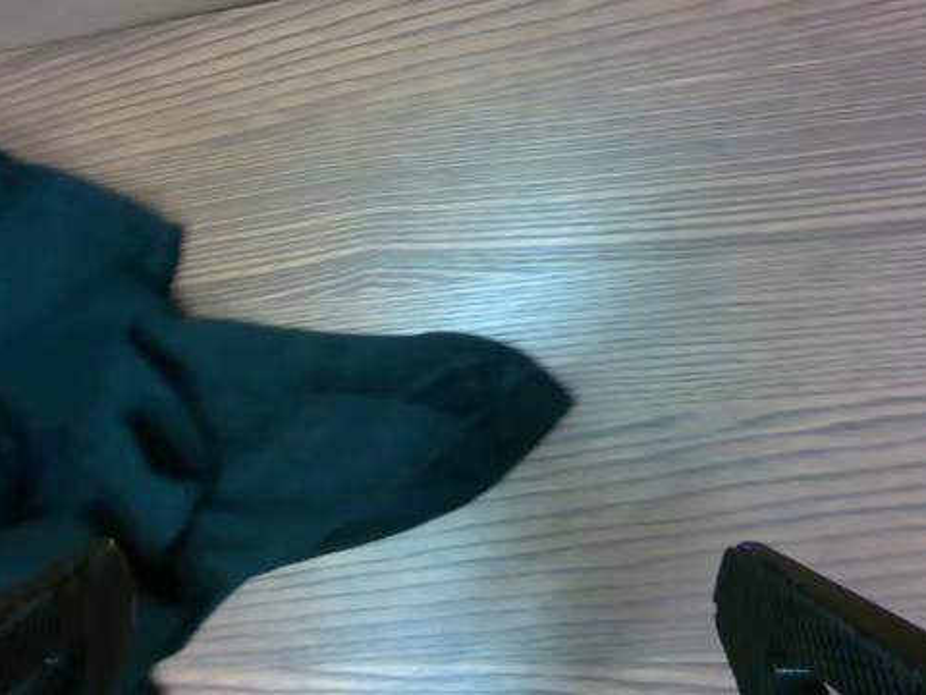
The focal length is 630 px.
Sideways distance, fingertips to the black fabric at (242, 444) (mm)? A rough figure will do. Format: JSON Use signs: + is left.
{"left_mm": 100}

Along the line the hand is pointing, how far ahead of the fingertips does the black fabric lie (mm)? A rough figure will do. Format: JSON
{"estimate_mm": 217}

